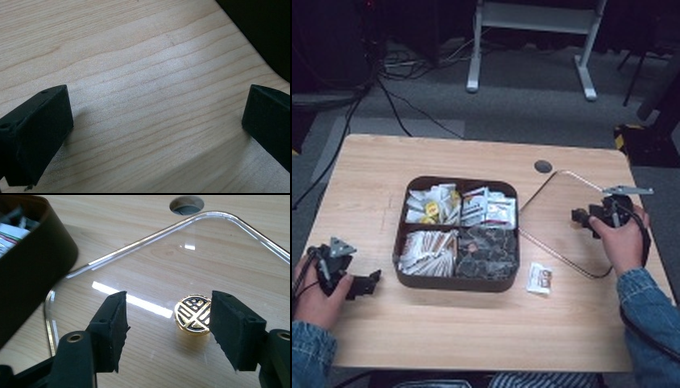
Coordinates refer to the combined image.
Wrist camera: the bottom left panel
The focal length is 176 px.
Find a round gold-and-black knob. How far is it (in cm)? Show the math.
Position in the image: (193, 315)
Edges: (191, 332), (193, 294)
Apparent span = sqrt((193 - 191)**2 + (332 - 294)**2) = 38 px
Physical span ~ 3.2 cm
Depth = focal length * physical span / apparent span = 176 * 3.2 / 38 = 14.8 cm
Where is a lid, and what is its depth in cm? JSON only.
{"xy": [208, 259], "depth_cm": 19.6}
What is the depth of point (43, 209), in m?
0.202
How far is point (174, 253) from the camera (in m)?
0.207
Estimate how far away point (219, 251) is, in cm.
20.0
